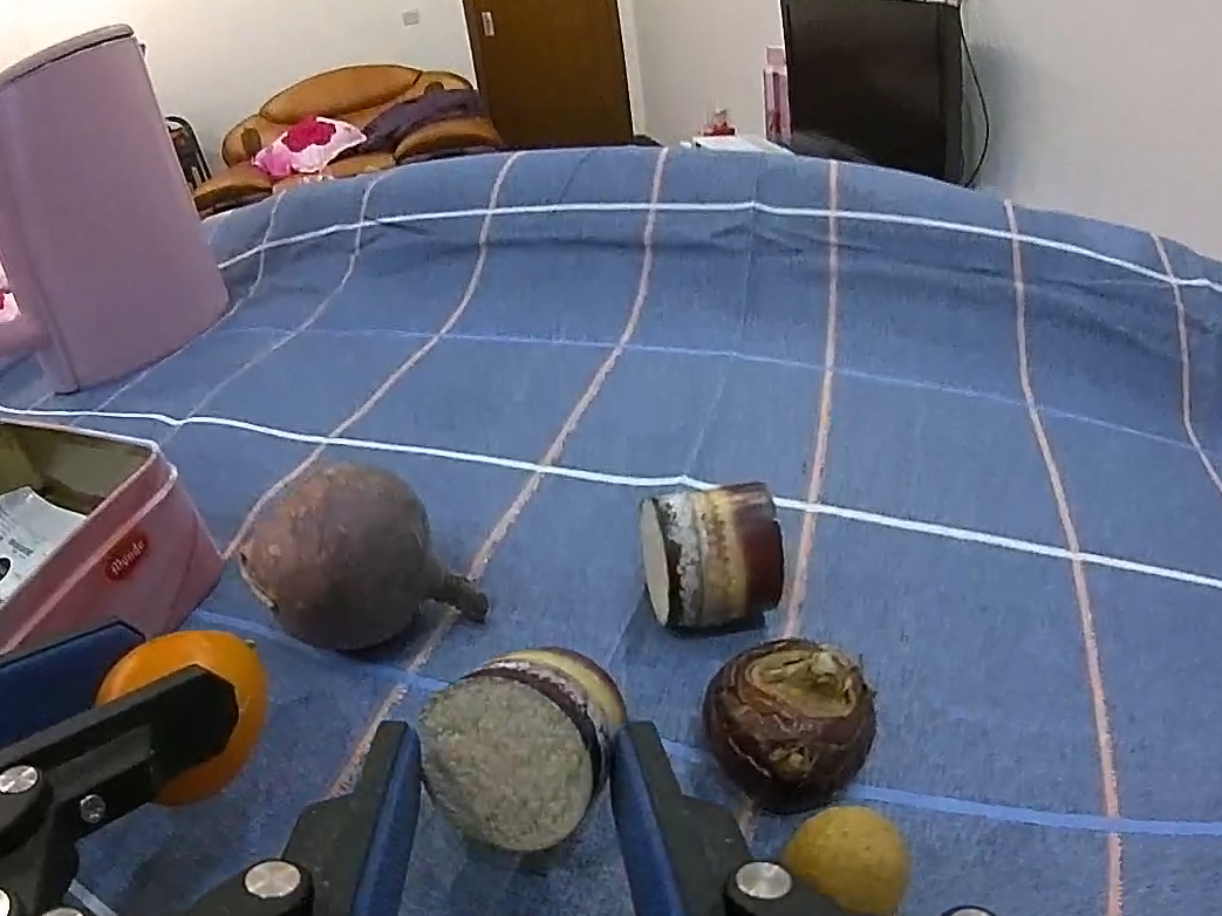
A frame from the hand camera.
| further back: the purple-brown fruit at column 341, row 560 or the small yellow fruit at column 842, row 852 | purple-brown fruit |
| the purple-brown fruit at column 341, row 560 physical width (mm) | 45 |
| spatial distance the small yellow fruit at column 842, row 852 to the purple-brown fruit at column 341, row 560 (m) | 0.123 |
